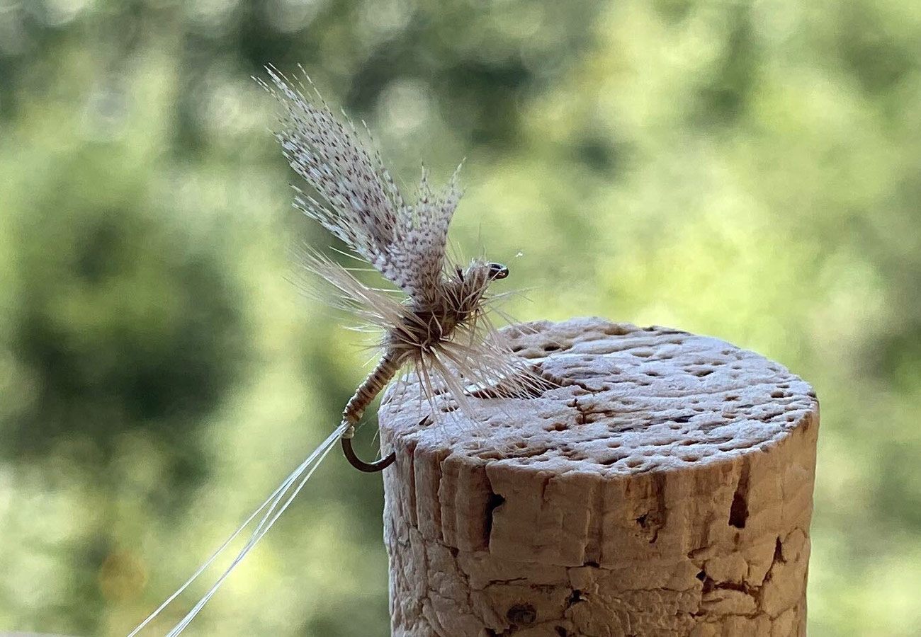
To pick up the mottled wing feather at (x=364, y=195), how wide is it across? about 0.6cm
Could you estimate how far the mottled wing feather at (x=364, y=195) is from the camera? about 8.4cm
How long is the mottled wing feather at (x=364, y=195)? about 1.4cm
